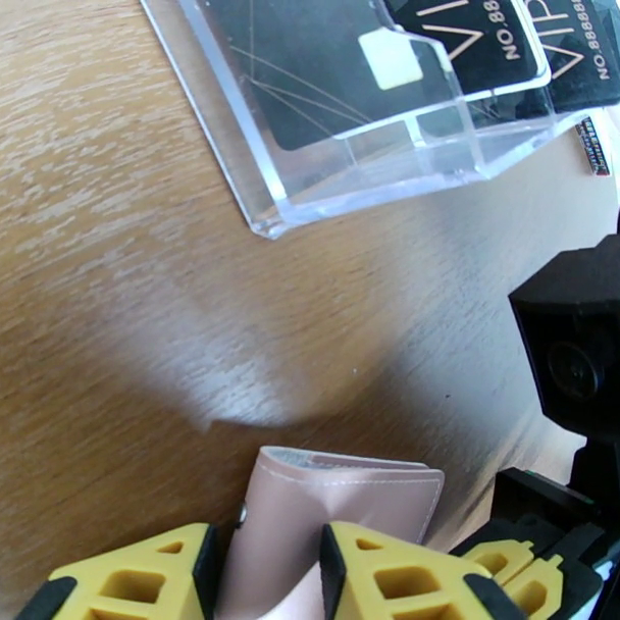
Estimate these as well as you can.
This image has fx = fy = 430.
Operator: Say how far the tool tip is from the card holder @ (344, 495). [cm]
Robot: Approximately 1.7 cm
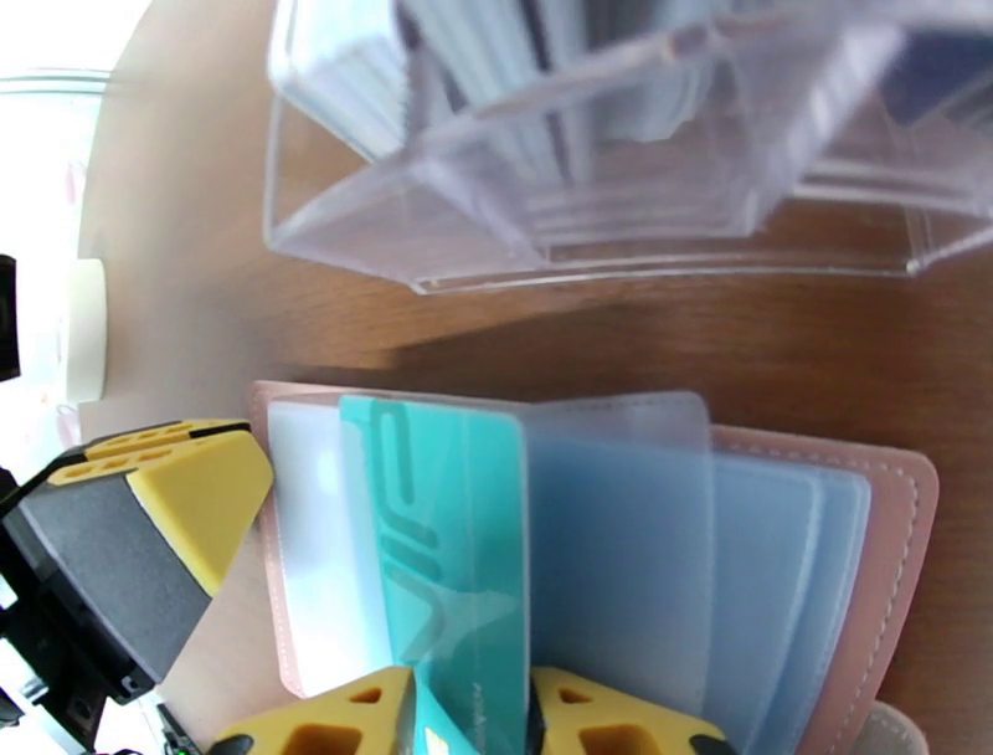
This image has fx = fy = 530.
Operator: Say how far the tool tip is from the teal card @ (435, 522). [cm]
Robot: Approximately 3.5 cm
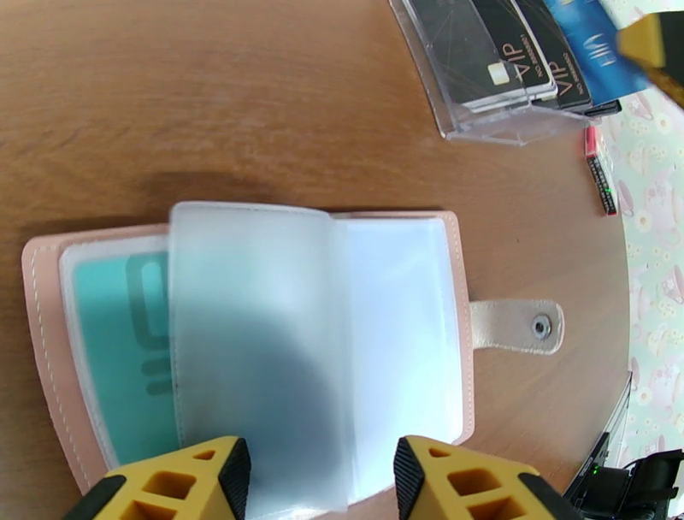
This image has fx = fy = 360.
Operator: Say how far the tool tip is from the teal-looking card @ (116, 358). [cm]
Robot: Approximately 6.4 cm
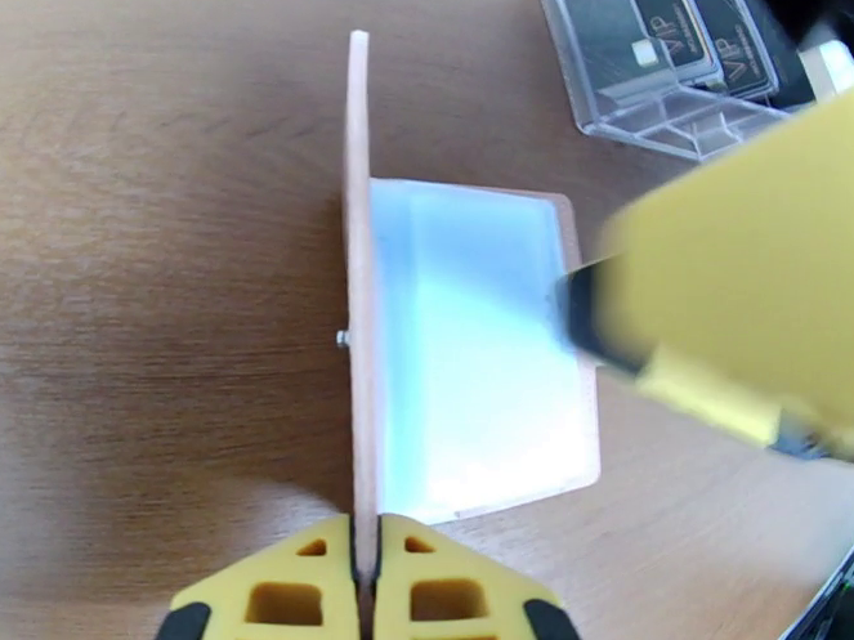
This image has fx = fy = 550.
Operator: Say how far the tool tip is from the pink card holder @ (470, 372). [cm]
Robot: Approximately 7.1 cm
